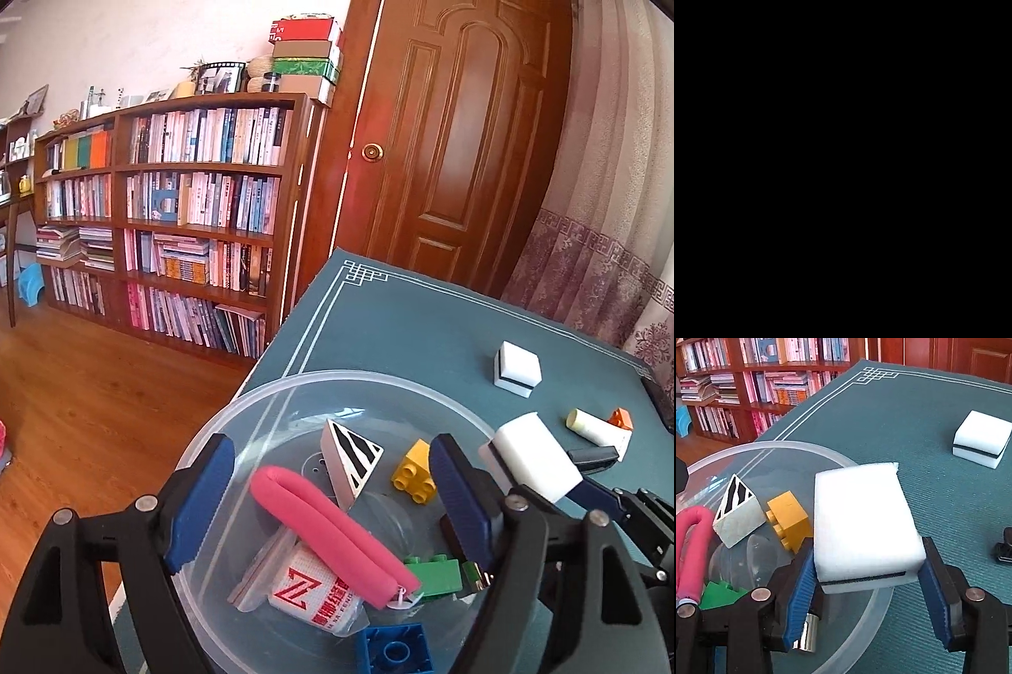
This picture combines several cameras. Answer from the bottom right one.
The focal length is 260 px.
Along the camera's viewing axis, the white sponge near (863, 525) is 11.3 centimeters out.
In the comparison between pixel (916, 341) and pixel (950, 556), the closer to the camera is pixel (950, 556).
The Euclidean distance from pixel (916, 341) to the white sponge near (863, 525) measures 110.9 centimeters.
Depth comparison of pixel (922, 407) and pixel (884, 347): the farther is pixel (884, 347).
